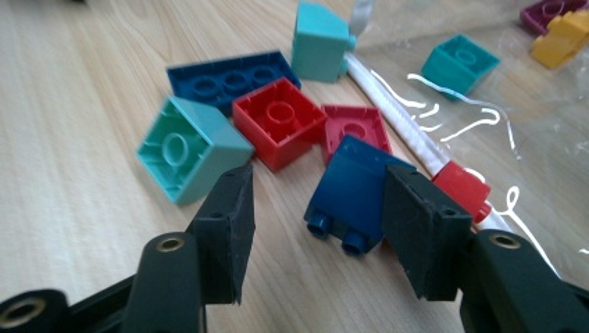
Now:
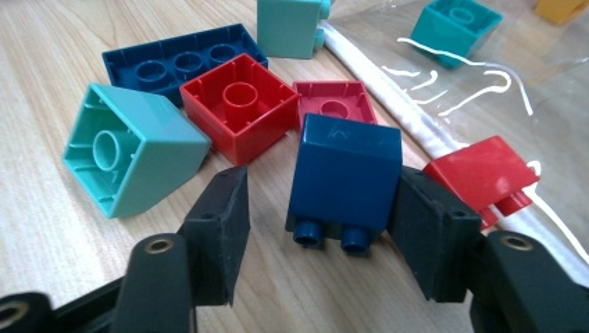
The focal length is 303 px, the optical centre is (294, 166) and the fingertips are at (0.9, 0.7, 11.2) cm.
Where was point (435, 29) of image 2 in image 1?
[441, 68]
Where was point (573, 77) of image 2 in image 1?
[559, 115]
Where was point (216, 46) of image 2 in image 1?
[258, 68]
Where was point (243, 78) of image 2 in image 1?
[283, 99]
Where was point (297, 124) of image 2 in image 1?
[324, 139]
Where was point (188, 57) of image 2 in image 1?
[234, 76]
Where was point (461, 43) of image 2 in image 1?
[462, 83]
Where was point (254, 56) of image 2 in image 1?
[291, 80]
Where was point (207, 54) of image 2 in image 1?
[251, 75]
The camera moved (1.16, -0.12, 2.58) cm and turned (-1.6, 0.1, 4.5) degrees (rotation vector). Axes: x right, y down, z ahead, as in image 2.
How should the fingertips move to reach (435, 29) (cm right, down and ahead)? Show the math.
Match in image 1: (441, 68)
Lens distortion: small
With the camera's turn undone = (441, 68) rotated by (1.6, -0.1, -4.5) degrees = (433, 47)
Parallax in y = 47 - 29 = 18 px
Pixels from centre = 47 - 166 = -119 px
Depth = (focal length * move down - pixels from centre * move ahead) / parallax = (303 * (-0.12) - (-119) * 2.58) / 18 = (-36.36 - (-307.02)) / 18 = 270.66 / 18 = 15.0 cm
Right of the camera = (x - centre x) * depth / focal length = (435 - 294) * 15.0 / 303 = 7.0 cm
Down from the camera = (y - centre y) * depth / focal length = (29 - 166) * 15.0 / 303 = -6.8 cm
From the fingertips = (right, down, depth) - fingertips = (7.0, -6.8, 15.0) - (0.9, 0.7, 11.2) = (6.1, -7.5, 3.8) cm
If I closed now, would that point be between the fingertips? no
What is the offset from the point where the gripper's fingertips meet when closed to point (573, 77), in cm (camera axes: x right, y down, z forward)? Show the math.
Match in image 1: (559, 115)
Lens distortion: small
With the camera's turn undone = (559, 115) rotated by (1.6, -0.1, -4.5) degrees = (555, 86)
Parallax in x = 555 - 573 = -18 px
Pixels from centre = 555 - 294 = 261 px
Depth = (focal length * move right - pixels from centre * move ahead) / parallax = (303 * 1.16 - 261 * 2.58) / (-18) = (351.48 - 673.38) / (-18) = -321.9 / (-18) = 17.9 cm
Right of the camera: about 16.6 cm
Down from the camera: about -5.4 cm
From the fingertips = (right, down, depth) - fingertips = (16.6, -5.4, 17.9) - (0.9, 0.7, 11.2) = (15.7, -6.1, 6.7) cm
If I closed now, would that point be between the fingertips? no
